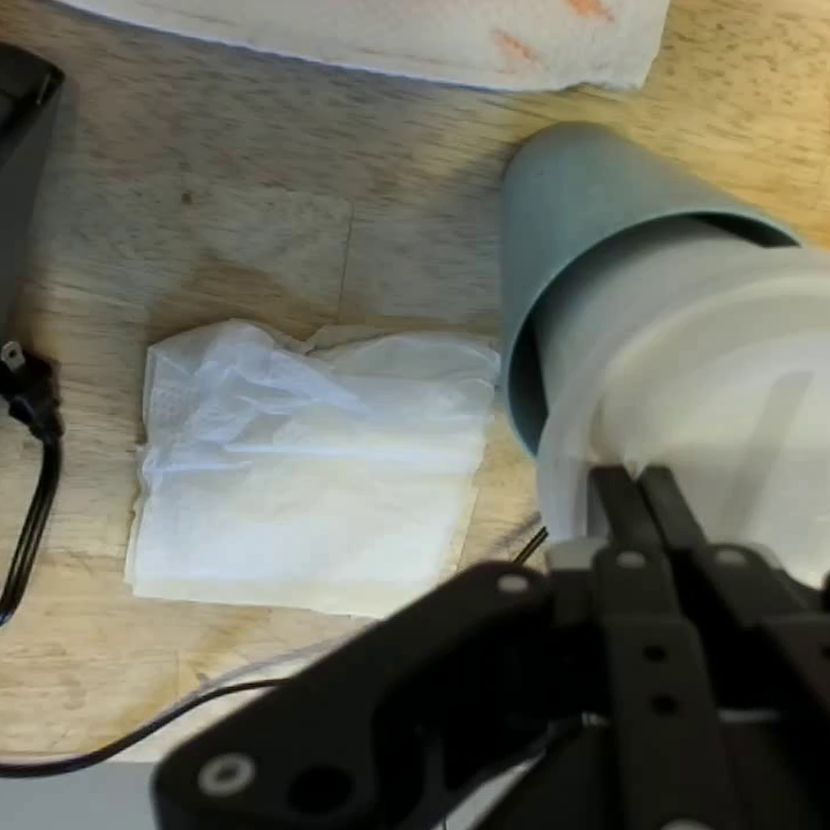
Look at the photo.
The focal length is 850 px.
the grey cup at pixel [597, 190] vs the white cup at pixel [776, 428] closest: white cup
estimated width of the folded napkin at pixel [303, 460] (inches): 5.8
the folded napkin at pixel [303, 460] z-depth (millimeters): 370
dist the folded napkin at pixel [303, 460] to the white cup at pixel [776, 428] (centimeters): 24.7
